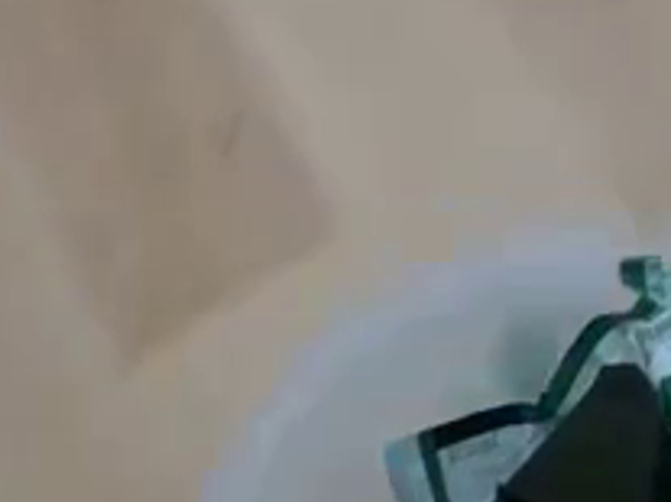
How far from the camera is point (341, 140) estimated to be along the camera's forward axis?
0.673ft

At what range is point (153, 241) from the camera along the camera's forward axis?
210 mm

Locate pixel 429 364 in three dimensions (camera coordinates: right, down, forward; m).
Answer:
(0.018, 0.021, 0.191)

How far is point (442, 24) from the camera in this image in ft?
0.674

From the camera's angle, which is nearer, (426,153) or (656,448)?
(656,448)

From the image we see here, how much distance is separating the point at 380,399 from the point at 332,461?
0.045 ft

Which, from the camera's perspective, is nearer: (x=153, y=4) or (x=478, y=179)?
(x=478, y=179)

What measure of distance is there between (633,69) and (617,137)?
0.046 feet

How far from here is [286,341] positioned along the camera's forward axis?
0.653 feet

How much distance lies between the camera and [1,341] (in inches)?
8.38

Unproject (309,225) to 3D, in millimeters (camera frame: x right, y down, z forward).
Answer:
(-4, -5, 203)

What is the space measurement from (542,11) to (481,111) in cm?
2.4

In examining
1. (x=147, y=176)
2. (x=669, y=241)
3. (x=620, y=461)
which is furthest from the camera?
(x=147, y=176)

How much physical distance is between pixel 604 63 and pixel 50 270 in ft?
0.369

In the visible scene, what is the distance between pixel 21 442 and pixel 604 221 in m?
0.114

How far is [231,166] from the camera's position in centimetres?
20.9

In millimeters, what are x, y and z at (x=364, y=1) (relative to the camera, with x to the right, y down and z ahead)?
(7, -50, 210)

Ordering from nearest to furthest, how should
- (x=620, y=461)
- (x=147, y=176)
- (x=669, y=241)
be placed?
1. (x=620, y=461)
2. (x=669, y=241)
3. (x=147, y=176)

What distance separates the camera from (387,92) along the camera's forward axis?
0.205 meters

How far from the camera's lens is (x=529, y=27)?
0.659 ft

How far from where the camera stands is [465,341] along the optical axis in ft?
0.626

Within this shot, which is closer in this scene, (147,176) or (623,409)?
(623,409)

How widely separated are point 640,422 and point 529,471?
0.014 m
